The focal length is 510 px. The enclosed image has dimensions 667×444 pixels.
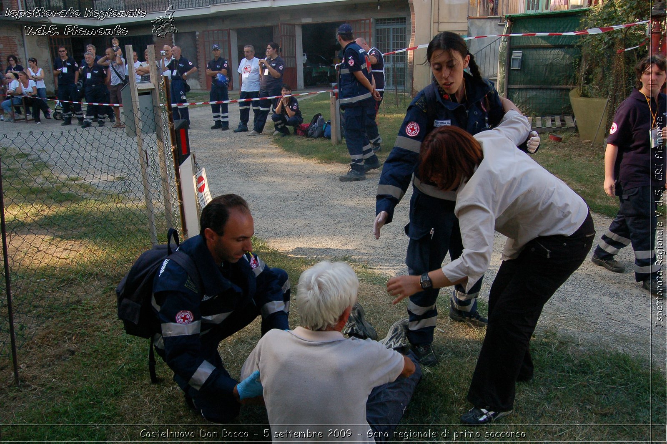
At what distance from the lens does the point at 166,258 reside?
247 centimetres

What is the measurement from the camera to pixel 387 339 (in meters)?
3.20

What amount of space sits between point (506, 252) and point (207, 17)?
27.1 meters

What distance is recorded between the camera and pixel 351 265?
15.3 feet

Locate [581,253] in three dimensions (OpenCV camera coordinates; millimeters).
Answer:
(1196, 154, 2451)

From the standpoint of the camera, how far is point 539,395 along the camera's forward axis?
9.30 feet

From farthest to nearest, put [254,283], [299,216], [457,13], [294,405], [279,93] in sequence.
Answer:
[457,13], [279,93], [299,216], [254,283], [294,405]

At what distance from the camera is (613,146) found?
4.16 m

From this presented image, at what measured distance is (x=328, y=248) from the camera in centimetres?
517

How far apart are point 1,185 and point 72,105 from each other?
515 inches

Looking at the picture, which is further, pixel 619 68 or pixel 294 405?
pixel 619 68

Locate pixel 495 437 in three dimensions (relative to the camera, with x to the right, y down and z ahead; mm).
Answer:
(813, 1076, 2549)

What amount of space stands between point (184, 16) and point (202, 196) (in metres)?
25.0

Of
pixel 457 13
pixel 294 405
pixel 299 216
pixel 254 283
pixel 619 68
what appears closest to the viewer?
pixel 294 405

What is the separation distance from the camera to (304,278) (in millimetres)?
1974

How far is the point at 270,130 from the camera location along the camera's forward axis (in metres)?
12.4

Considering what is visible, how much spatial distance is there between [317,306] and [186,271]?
797 mm

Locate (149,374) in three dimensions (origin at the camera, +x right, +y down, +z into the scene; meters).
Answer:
(-1.11, 0.92, 3.07)

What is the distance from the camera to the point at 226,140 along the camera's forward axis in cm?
1139

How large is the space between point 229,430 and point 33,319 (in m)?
2.02

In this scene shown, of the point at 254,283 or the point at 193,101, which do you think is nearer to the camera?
the point at 254,283

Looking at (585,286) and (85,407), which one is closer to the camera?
(85,407)

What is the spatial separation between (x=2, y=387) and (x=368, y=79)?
20.7 ft
